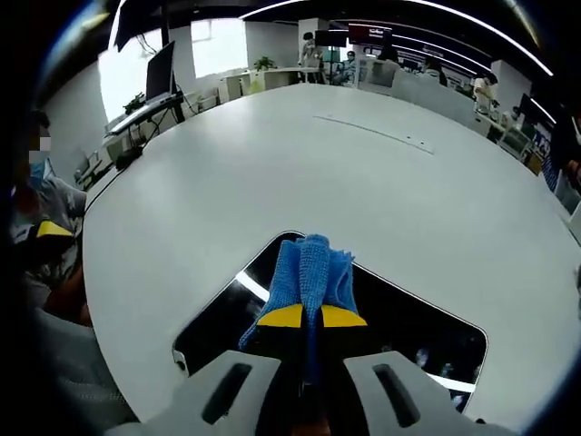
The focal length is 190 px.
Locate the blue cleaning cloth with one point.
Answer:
(310, 272)

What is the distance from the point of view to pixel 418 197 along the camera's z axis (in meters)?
0.213

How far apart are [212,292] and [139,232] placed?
152mm

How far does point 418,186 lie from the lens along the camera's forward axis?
229mm

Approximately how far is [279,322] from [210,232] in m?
0.135

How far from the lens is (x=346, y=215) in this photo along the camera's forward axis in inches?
7.64

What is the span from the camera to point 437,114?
0.605m

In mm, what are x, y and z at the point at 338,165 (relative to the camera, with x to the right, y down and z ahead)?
(51, -79, 260)

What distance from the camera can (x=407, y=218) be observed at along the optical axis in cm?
19.0

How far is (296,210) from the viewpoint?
0.200m

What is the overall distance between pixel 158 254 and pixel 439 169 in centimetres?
43.3

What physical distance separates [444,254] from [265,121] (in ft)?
1.447

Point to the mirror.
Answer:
(408,318)

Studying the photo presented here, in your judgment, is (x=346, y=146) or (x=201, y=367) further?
(x=346, y=146)

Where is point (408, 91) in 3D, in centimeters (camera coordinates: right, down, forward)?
(53.1, -64.7, 68.0)

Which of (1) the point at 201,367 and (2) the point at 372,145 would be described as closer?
(1) the point at 201,367

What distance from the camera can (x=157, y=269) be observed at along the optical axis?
0.493 feet

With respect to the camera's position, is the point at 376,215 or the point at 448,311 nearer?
the point at 448,311

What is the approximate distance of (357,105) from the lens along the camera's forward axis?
52.6 cm
